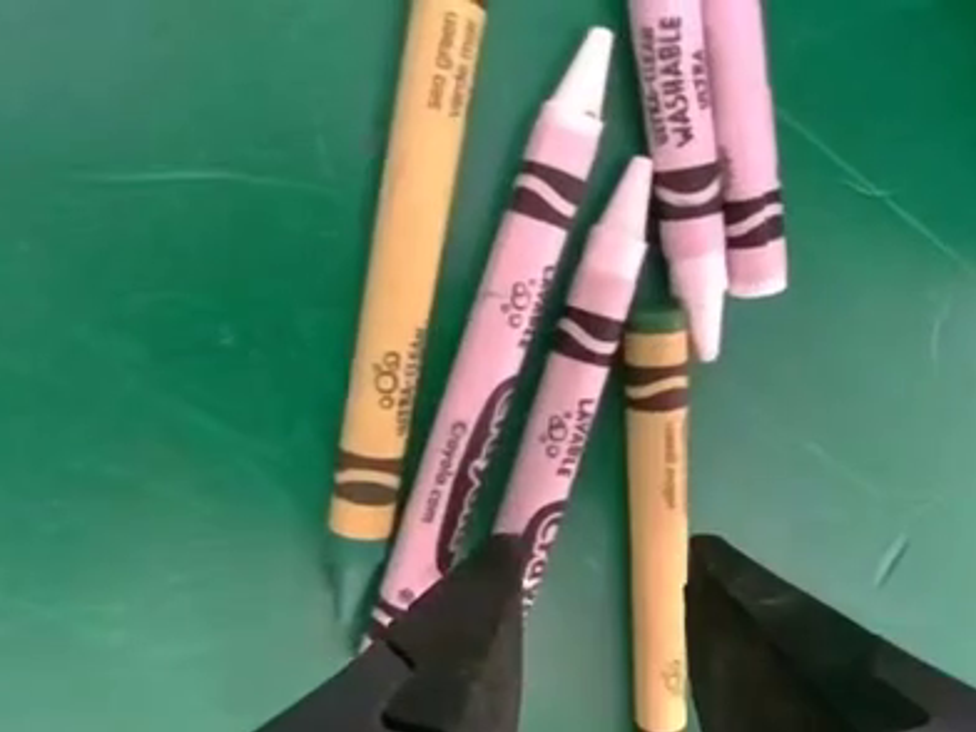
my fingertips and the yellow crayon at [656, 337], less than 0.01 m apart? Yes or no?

No.

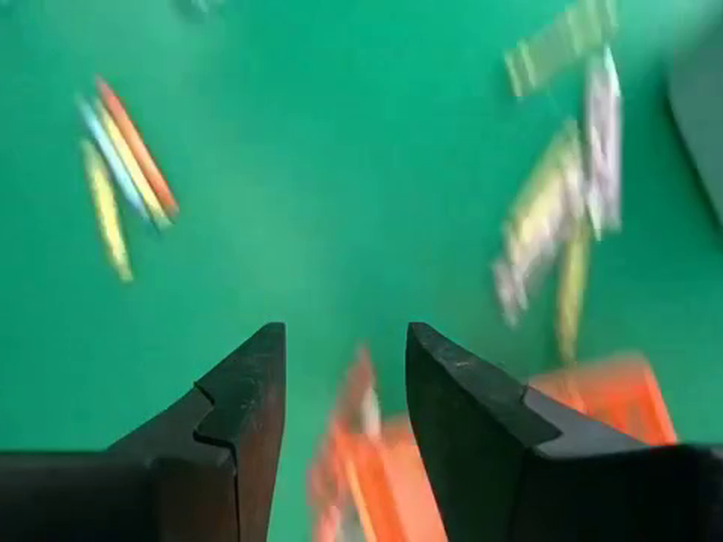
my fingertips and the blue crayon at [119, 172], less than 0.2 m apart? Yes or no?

No.

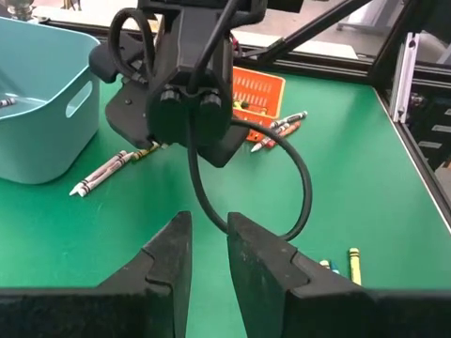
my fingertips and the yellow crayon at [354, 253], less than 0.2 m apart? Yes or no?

No.

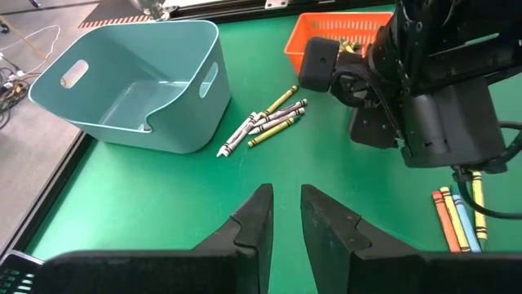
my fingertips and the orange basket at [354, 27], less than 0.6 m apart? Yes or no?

Yes.

